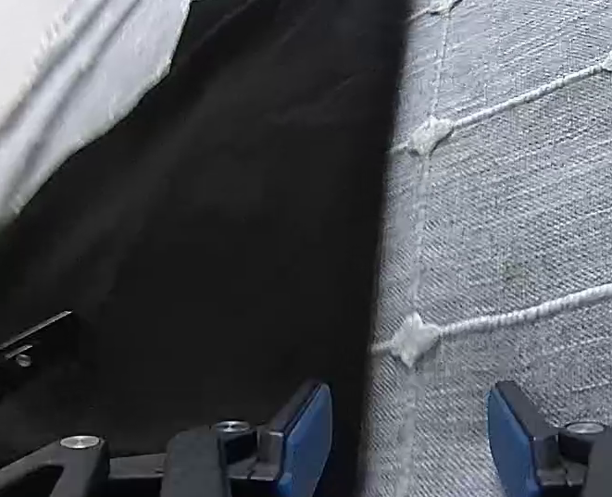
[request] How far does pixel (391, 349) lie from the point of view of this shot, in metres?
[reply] 0.19 m
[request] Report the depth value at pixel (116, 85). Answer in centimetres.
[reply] 58 cm
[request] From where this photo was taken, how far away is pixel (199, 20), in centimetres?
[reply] 41 cm
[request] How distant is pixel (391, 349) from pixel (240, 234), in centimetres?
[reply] 10 cm
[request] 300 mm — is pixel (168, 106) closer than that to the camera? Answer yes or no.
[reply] No
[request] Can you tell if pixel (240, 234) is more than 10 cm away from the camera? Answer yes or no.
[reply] Yes
